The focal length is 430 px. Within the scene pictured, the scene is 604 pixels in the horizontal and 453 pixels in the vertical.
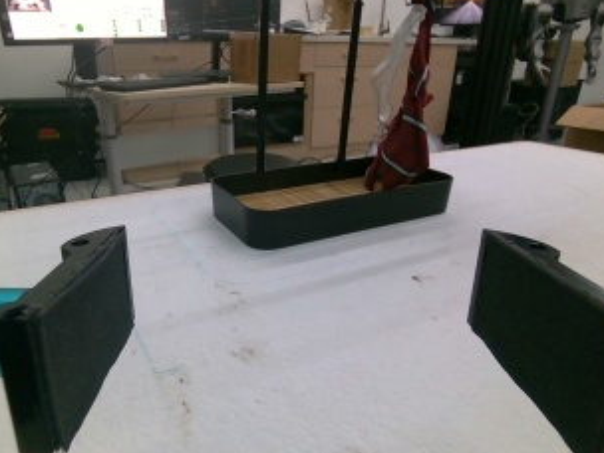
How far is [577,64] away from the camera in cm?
288.4

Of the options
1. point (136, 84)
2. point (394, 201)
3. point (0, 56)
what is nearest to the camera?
point (394, 201)

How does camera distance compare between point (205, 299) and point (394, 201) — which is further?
point (394, 201)

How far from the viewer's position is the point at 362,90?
253.5 centimetres

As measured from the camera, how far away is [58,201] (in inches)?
59.26

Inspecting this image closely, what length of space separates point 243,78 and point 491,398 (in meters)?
1.66

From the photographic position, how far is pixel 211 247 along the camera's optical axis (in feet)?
1.03

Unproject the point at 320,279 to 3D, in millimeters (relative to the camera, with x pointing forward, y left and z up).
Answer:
(278, -11, -34)

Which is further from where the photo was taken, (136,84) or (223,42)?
(223,42)

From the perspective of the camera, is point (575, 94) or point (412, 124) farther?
point (575, 94)

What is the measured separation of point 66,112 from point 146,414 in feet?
8.47

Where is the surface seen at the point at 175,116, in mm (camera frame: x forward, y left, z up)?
(2258, 678, 591)

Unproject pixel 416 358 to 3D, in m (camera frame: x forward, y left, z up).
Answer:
(0.211, -0.054, -0.063)

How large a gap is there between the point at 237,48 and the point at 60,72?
1602 mm

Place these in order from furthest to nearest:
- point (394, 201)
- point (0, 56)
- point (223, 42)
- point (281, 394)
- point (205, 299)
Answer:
point (0, 56) > point (223, 42) > point (394, 201) > point (205, 299) > point (281, 394)

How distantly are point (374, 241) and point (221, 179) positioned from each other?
5.54 inches

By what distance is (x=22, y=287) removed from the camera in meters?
0.25

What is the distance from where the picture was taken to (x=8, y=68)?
2.44m

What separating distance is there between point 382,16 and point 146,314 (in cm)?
298.0

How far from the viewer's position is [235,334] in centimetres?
22.0

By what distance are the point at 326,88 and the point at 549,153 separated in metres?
1.91

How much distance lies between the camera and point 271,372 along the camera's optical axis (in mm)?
196

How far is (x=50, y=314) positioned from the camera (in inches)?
2.46
